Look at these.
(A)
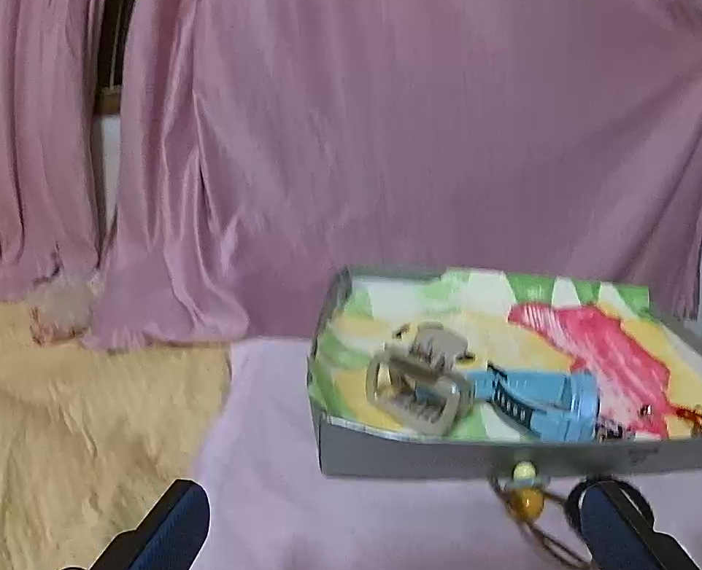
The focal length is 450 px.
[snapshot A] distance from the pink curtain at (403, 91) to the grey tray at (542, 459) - 89.0 cm
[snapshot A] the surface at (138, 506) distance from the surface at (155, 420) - 18.7 cm
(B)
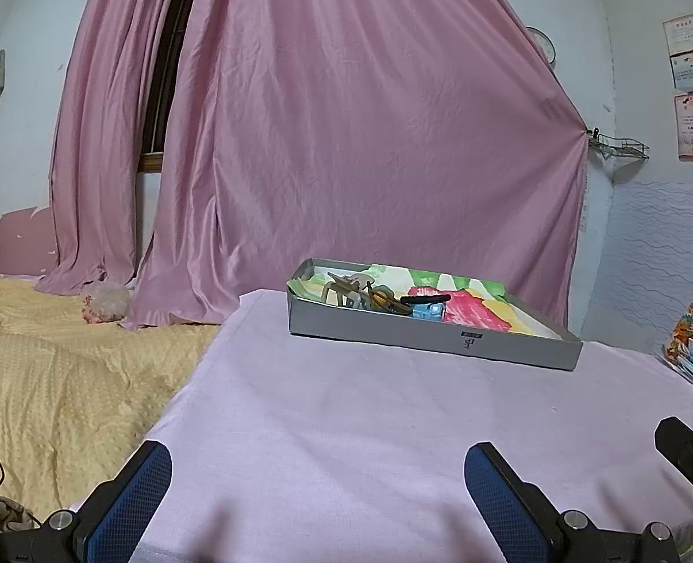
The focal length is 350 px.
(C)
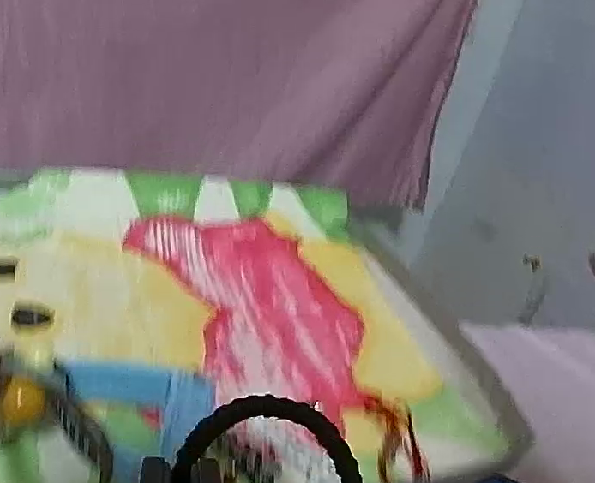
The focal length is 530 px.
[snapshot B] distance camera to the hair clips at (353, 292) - 36.5 cm
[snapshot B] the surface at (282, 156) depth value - 106.7 cm
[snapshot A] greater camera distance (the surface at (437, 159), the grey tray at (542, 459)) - The surface at (437, 159)
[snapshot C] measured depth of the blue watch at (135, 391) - 19.7 cm
